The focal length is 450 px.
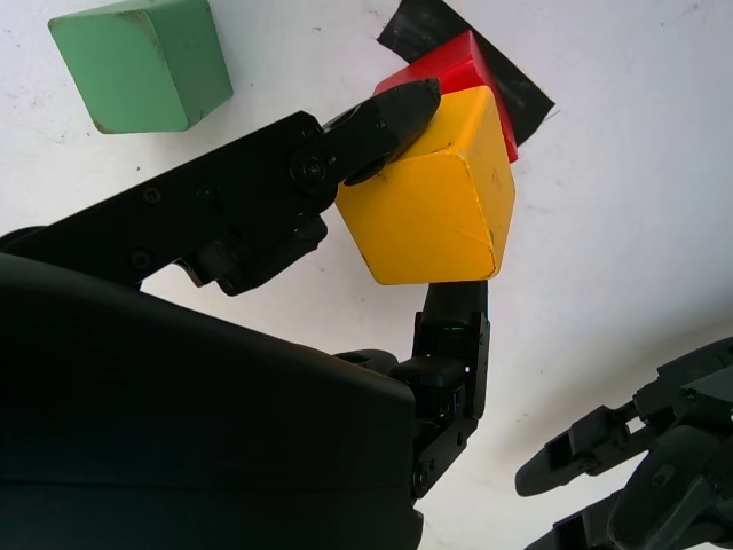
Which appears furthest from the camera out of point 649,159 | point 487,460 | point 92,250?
point 487,460

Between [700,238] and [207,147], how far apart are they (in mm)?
286

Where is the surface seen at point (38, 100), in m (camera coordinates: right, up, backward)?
(-0.196, 0.102, -0.258)

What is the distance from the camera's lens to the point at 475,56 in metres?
0.177

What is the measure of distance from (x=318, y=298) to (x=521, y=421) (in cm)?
20.6

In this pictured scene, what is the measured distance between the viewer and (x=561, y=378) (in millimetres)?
342

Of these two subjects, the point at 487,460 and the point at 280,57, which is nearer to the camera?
the point at 280,57

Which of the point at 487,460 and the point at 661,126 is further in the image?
the point at 487,460

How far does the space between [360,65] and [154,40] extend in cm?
9.3

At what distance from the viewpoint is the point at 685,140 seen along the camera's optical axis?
21.8 cm

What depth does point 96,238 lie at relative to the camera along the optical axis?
68 mm

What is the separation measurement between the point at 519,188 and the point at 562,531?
0.184 m

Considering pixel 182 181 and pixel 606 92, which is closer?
pixel 182 181

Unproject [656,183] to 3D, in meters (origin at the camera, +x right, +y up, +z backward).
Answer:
(0.147, 0.049, -0.235)

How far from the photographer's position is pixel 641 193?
0.785 feet

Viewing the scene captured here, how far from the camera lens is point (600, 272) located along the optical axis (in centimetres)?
27.5

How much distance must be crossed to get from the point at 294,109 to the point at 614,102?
16.0 cm

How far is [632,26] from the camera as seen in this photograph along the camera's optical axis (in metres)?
0.193

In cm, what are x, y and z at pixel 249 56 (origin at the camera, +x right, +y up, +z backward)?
(-6.5, 11.1, -22.7)

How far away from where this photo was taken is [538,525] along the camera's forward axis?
50.0 cm

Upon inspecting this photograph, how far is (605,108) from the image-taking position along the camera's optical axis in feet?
0.707

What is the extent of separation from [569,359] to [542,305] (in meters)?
0.058

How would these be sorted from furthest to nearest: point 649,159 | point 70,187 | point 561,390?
point 561,390
point 70,187
point 649,159
